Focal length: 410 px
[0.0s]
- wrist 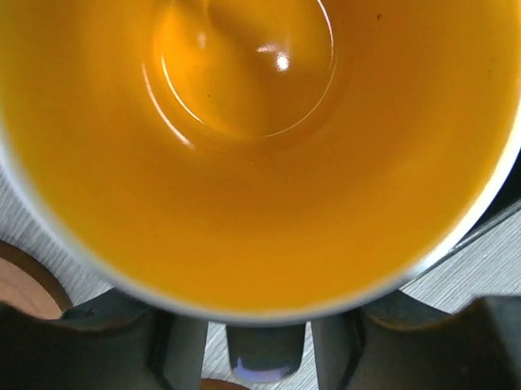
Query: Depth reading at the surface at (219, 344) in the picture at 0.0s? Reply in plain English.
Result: Seen from the camera, the surface at (219, 344) in the picture at 0.0s lies at a depth of 233 millimeters.
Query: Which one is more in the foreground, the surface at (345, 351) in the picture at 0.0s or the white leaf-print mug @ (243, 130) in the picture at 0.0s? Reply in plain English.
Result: Looking at the surface at (345, 351) in the picture at 0.0s and the white leaf-print mug @ (243, 130) in the picture at 0.0s, what sits nearer the lens is the surface at (345, 351) in the picture at 0.0s.
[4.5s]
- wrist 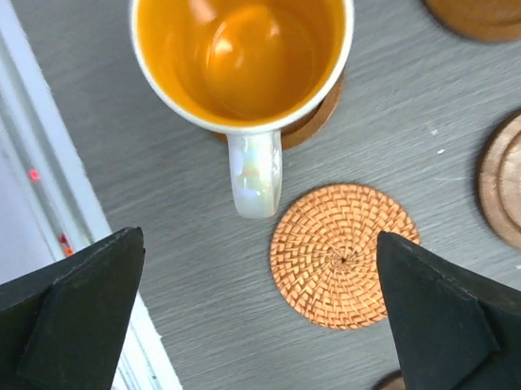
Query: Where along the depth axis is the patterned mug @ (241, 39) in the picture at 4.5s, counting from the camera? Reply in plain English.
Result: In camera coordinates, the patterned mug @ (241, 39) in the picture at 4.5s has a depth of 271 millimeters.
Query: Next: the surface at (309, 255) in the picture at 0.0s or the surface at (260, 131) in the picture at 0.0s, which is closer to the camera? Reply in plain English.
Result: Checking the surface at (309, 255) in the picture at 0.0s against the surface at (260, 131) in the picture at 0.0s, the one with less depth is the surface at (309, 255) in the picture at 0.0s.
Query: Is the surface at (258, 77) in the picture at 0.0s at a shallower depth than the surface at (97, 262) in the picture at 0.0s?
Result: nope
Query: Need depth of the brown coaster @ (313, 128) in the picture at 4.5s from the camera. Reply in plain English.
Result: The brown coaster @ (313, 128) in the picture at 4.5s sits 281 millimeters from the camera.
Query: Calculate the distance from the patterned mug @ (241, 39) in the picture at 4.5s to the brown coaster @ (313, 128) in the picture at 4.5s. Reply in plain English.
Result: Taking depth into account, the patterned mug @ (241, 39) in the picture at 4.5s and the brown coaster @ (313, 128) in the picture at 4.5s are 77 millimeters apart.
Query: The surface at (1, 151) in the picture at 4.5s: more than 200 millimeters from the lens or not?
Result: yep
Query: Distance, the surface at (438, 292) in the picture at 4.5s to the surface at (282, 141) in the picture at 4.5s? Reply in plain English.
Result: distance from the surface at (438, 292) in the picture at 4.5s to the surface at (282, 141) in the picture at 4.5s is roughly 197 millimeters
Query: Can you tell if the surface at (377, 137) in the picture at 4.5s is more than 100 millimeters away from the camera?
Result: yep
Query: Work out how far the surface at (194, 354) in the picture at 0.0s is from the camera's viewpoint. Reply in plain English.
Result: The range from the camera to the surface at (194, 354) in the picture at 0.0s is 106 millimeters.
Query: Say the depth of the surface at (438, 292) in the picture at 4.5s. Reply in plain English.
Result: The distance between the lens and the surface at (438, 292) in the picture at 4.5s is 96 millimeters.
